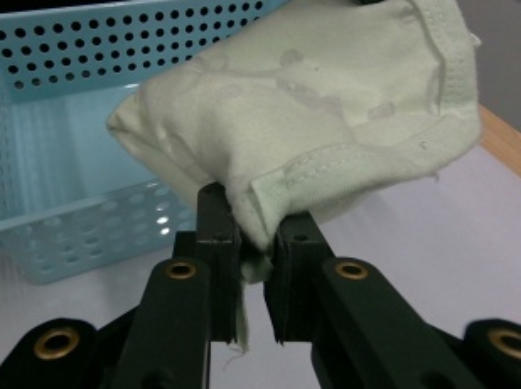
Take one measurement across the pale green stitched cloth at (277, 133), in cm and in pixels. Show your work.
Real span ≈ 10.5 cm
Edges: (175, 191), (468, 27)
Apparent span = √((468 − 175)² + (191 − 27)²) = 336 px
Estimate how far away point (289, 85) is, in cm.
10.7
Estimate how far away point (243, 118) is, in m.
0.095
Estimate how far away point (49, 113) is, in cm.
34.0
